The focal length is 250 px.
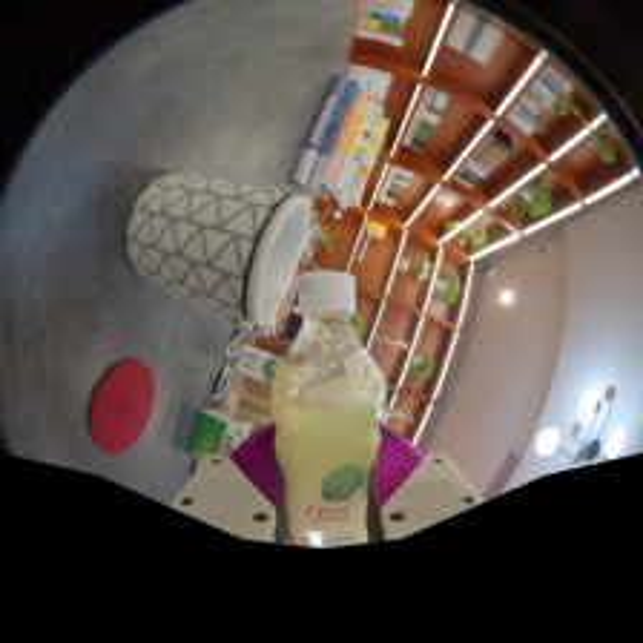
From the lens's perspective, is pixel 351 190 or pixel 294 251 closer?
pixel 294 251

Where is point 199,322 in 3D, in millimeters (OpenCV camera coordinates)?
(-135, 3, 251)

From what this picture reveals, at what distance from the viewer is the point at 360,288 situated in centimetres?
244.4

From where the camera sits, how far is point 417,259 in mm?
2546

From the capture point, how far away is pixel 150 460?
19.3cm

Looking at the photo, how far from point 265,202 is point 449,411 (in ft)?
8.87

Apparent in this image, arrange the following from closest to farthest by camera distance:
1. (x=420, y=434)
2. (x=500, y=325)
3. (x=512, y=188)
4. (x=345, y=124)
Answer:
(x=345, y=124) → (x=512, y=188) → (x=500, y=325) → (x=420, y=434)

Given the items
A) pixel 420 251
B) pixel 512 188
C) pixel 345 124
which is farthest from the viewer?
pixel 420 251

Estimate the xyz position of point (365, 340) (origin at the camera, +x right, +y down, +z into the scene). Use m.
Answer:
(0.427, 0.200, 2.476)

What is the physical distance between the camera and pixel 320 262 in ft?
8.39

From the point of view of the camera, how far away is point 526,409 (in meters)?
1.27

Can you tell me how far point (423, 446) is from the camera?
2330 millimetres

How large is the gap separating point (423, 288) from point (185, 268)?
105.56 inches

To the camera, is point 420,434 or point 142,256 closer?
point 142,256

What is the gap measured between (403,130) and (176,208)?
5.707 ft

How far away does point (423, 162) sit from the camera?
1516 mm

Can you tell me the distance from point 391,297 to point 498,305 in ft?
3.71

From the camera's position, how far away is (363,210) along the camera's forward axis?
96.12 inches

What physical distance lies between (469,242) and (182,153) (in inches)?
116.21

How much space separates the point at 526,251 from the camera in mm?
1695

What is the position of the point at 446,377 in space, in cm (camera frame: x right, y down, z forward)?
(128.3, 59.7, 234.4)

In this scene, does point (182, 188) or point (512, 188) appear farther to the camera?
point (512, 188)

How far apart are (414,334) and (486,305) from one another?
0.87m
